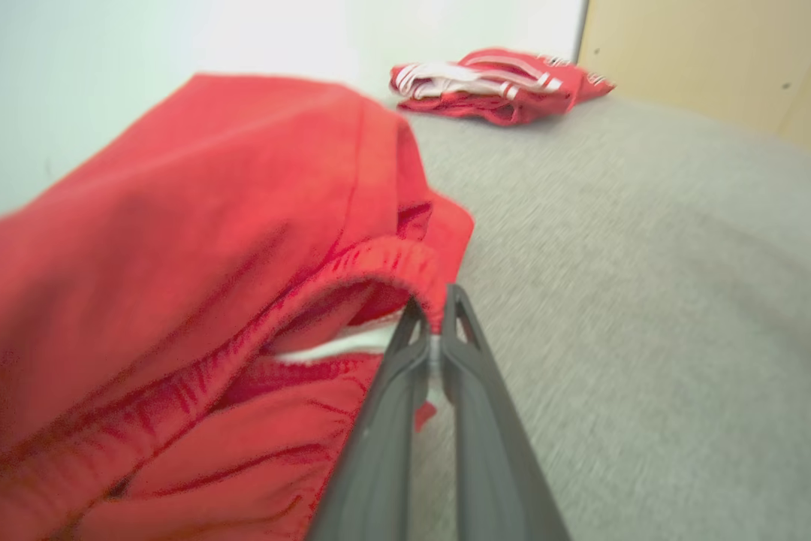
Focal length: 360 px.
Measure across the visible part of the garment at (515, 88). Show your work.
True size ~ 19.9 cm
Edges: (391, 69), (586, 100)
Size in pixels = sqrt((586 - 391)**2 + (100 - 69)**2) = 197 px
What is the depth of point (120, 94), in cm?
34.0
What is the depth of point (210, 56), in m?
0.388
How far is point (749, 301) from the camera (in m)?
0.185
